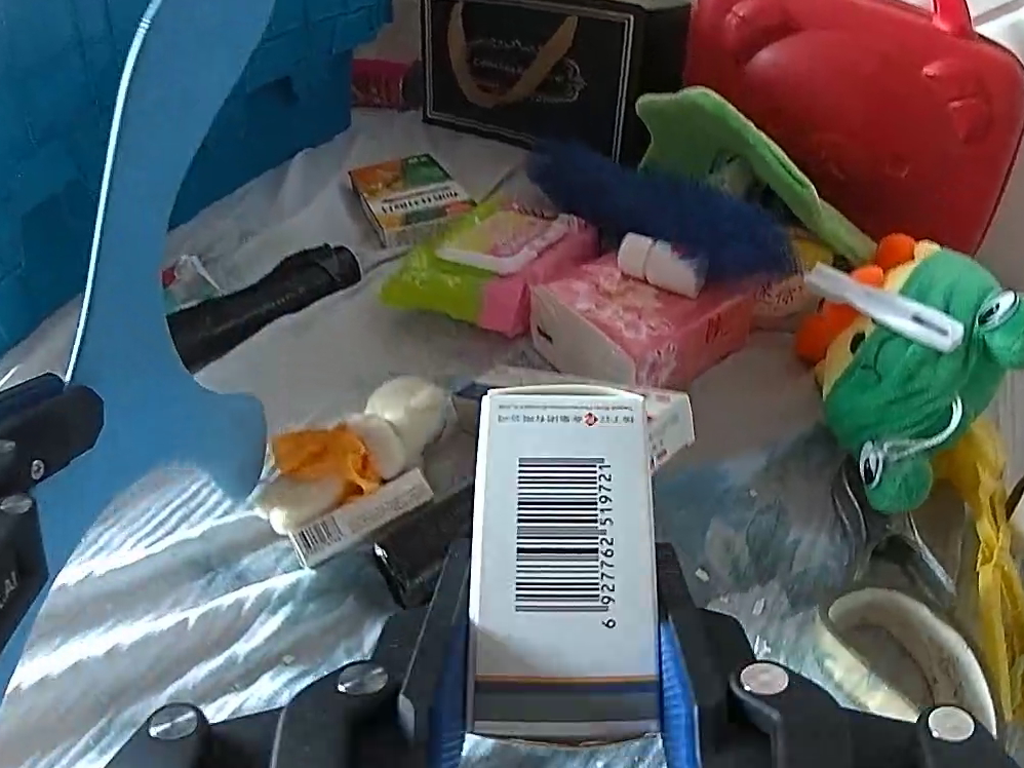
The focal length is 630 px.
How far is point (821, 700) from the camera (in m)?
0.072
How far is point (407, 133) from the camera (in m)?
0.669
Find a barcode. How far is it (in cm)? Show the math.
Position in the image: (559, 573)
Endpoints: (563, 458), (563, 611)
Span in pixels = 611 - 458 = 153 px
Real span ~ 2.6 cm
Depth = focal length * real span / span in pixels = 630 * 2.6 / 153 = 10.7 cm
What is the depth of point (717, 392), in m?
0.382
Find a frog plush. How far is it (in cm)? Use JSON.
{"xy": [896, 396], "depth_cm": 26.7}
